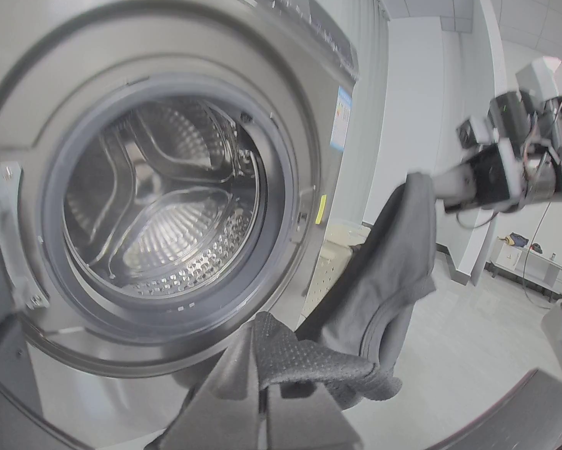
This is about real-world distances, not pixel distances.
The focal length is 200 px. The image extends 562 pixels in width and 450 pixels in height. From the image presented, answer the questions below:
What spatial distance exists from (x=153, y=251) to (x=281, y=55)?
1.645 ft

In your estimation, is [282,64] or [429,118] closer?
[282,64]

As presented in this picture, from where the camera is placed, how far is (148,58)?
11.8cm

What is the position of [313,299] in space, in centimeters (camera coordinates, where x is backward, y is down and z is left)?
(-74.2, 28.5, -12.6)

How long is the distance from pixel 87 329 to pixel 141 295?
11.0 cm

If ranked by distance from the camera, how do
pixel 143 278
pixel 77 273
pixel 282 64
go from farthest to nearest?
pixel 143 278 → pixel 282 64 → pixel 77 273

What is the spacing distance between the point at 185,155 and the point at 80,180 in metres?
0.252

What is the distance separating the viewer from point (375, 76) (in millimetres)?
1708

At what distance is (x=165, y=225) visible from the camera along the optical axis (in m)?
0.460

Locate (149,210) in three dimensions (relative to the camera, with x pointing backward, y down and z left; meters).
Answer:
(-0.412, -0.032, 0.310)

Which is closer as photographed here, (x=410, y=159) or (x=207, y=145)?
(x=207, y=145)

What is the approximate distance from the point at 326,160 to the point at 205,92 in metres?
0.248

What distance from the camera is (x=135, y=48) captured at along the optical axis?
10.5cm

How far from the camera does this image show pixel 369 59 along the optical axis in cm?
151.8

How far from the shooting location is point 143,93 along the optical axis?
122 mm

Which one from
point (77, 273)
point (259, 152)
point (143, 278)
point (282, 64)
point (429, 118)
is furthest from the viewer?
point (429, 118)

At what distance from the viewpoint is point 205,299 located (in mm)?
316

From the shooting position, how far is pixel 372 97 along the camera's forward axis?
1.732 meters

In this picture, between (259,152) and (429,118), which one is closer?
(259,152)

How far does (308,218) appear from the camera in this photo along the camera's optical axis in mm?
380

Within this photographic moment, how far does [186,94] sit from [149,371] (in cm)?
35.1

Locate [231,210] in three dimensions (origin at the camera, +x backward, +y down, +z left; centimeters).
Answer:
(-58.9, -4.3, 15.0)

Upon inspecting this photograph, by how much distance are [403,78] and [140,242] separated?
2.999 metres
